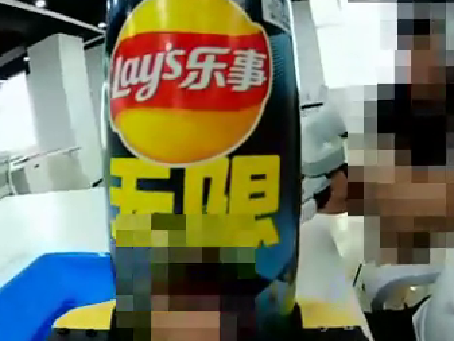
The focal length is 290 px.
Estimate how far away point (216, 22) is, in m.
0.066
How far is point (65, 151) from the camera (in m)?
3.281
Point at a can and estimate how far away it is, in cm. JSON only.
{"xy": [201, 130], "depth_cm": 6.8}
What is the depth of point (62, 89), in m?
3.701
